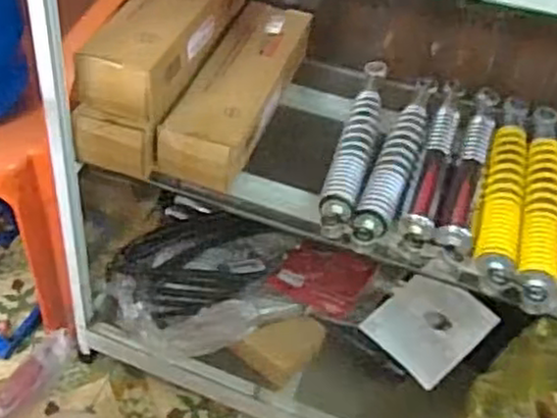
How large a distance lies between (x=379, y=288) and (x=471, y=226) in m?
0.372

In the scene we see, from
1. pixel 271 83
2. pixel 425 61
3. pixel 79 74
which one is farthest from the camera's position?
pixel 425 61

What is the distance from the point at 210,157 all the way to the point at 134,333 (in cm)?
43.3

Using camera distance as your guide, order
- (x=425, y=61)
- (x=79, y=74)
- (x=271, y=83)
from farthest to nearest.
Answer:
(x=425, y=61) > (x=271, y=83) > (x=79, y=74)

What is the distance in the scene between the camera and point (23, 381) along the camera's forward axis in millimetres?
1187

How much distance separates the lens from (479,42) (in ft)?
3.750

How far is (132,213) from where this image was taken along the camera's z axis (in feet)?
4.475

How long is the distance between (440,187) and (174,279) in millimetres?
473

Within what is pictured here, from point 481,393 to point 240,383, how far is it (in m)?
0.375

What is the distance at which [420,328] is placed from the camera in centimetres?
122.5

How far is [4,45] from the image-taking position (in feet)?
3.260

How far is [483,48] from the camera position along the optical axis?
3.755 feet

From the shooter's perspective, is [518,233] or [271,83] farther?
[271,83]

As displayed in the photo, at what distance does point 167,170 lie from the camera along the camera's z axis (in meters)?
0.916

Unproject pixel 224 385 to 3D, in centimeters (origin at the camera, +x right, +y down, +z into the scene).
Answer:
(-9.4, 28.5, 116.6)

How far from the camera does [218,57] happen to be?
3.257ft

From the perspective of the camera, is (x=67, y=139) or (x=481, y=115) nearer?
(x=67, y=139)

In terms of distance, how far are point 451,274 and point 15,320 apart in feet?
2.746

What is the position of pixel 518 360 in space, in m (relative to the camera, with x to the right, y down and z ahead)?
(0.363, 0.231, 1.172)

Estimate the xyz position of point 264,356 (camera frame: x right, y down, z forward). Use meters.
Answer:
(-0.028, 0.235, 1.156)

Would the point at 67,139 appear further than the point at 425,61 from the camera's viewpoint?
No

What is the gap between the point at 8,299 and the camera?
133.6 cm

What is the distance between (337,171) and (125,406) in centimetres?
59.5
